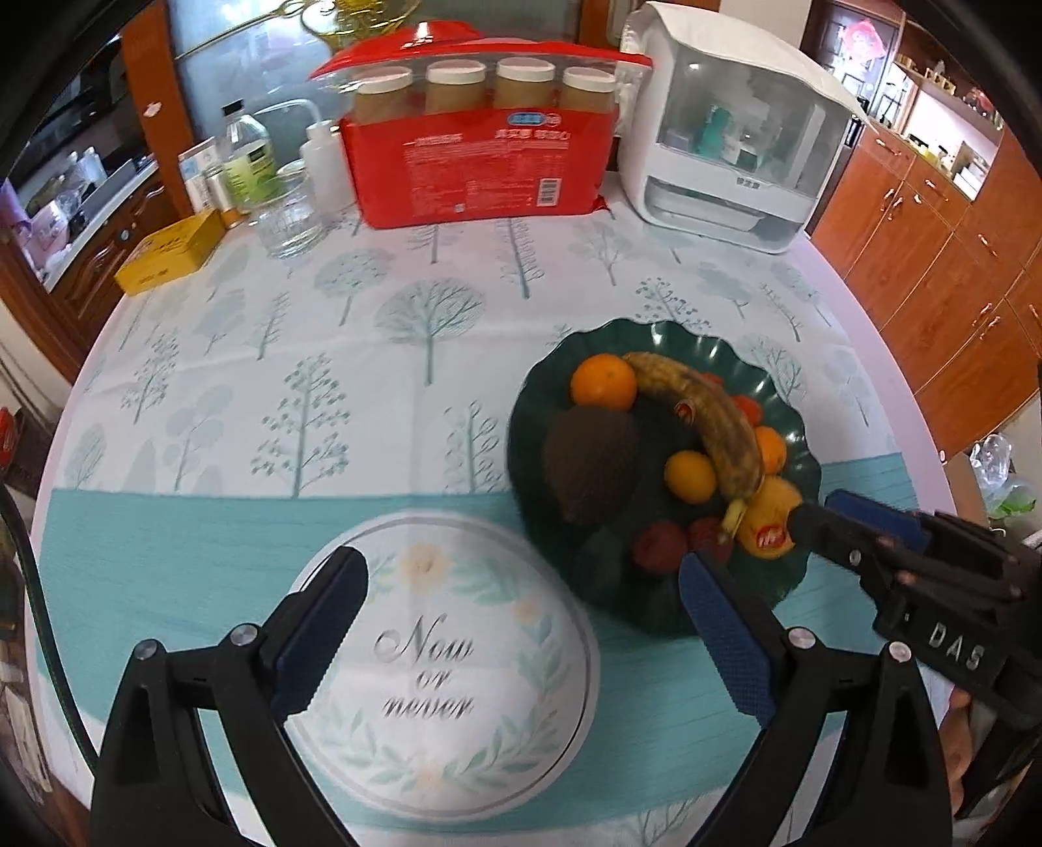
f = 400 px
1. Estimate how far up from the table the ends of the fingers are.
114 millimeters.
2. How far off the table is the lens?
246 millimeters.
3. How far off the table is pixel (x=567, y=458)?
51 millimeters.
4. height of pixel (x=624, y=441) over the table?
55 millimeters.
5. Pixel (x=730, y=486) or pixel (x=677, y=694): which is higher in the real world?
Pixel (x=730, y=486).
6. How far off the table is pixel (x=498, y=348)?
0 millimeters.
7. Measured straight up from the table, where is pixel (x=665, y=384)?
41 millimeters.
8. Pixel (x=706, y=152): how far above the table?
120 millimeters.
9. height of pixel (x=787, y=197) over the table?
104 millimeters.
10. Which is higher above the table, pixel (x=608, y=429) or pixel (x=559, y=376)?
Pixel (x=608, y=429).
